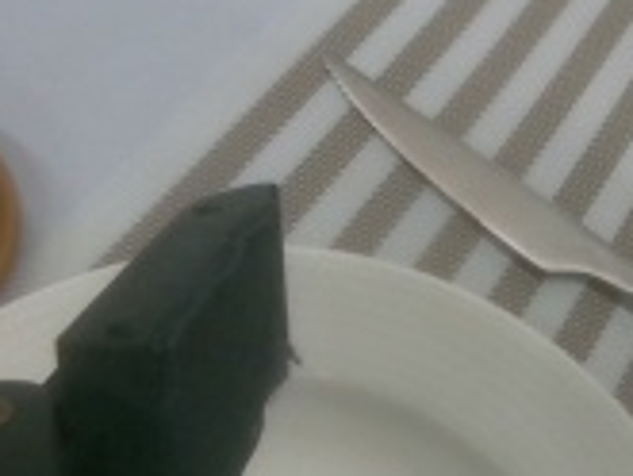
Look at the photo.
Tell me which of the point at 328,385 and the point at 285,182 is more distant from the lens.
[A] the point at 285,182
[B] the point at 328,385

A

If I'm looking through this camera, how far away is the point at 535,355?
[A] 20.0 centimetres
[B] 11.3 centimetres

A

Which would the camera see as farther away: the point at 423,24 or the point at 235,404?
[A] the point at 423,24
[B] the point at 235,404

A

